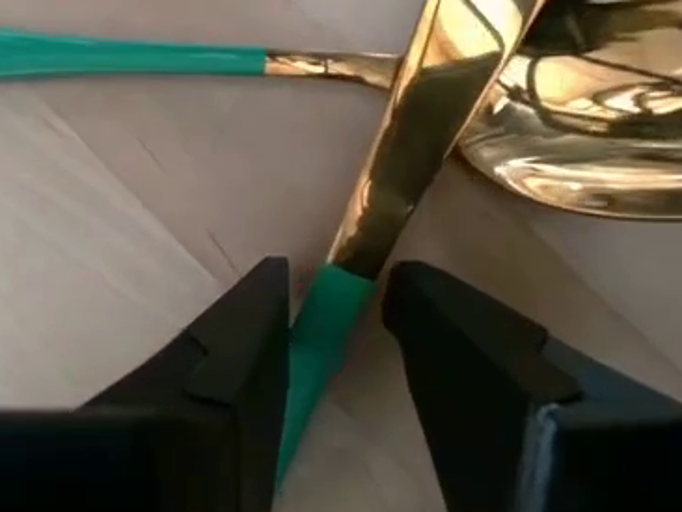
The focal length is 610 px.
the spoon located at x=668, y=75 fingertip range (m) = 0.060
